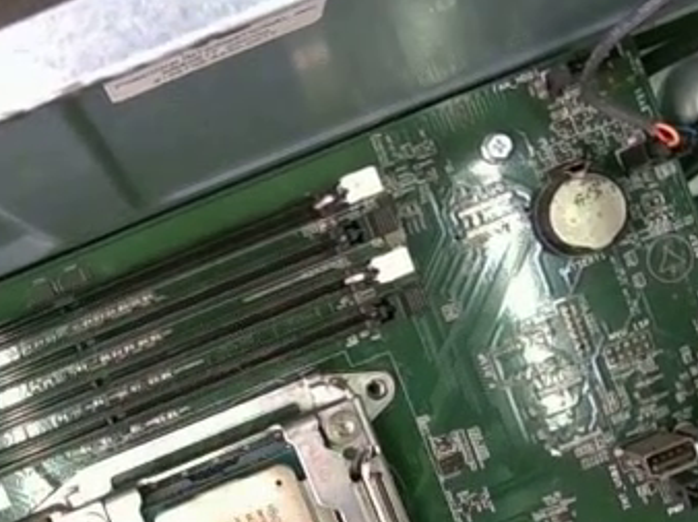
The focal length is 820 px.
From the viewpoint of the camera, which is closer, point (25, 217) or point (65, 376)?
point (25, 217)

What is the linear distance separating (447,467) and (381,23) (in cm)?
12.7

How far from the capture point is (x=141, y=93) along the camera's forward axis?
111 millimetres

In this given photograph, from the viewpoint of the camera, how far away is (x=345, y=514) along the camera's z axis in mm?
204

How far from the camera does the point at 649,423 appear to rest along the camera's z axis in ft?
0.74

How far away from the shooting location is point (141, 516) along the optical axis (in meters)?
0.20

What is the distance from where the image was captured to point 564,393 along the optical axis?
22.4 centimetres

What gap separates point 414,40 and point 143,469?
4.84 inches

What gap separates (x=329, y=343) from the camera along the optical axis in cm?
21.3

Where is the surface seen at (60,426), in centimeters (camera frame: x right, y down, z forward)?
(-7.4, 4.2, 20.0)

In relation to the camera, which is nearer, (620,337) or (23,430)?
(23,430)

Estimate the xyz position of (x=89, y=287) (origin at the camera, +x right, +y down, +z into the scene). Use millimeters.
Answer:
(-67, 7, 204)

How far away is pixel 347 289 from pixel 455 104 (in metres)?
0.06

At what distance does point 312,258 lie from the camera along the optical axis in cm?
21.1

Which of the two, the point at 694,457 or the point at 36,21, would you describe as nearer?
the point at 36,21

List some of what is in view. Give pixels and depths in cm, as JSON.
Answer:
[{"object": "green motherboard", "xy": [537, 370], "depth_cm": 22.3}, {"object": "silver cpu cover", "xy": [370, 471], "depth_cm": 20.8}]

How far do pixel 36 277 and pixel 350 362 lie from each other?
84 millimetres

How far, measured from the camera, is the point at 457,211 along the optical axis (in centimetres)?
22.2
